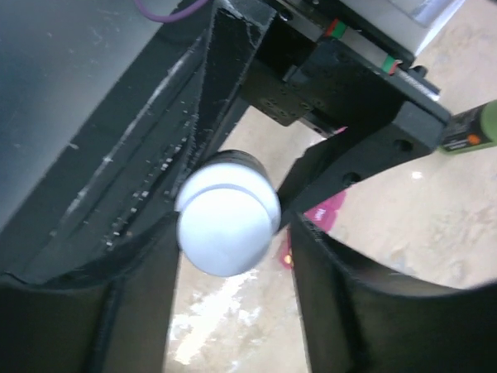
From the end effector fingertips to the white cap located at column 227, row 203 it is 0.022 m.
